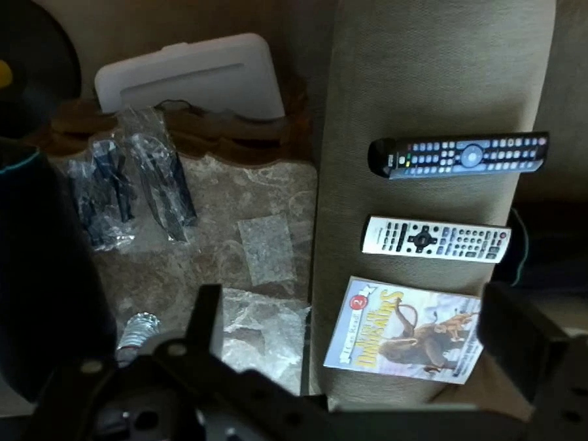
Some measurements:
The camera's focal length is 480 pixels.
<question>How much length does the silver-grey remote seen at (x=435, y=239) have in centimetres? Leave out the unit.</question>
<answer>19.3</answer>
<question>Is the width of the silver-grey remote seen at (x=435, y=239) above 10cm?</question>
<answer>no</answer>
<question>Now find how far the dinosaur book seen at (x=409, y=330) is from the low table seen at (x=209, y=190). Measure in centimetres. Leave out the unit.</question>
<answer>37.0</answer>
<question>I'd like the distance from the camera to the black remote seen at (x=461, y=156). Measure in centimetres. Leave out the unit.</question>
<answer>56.1</answer>
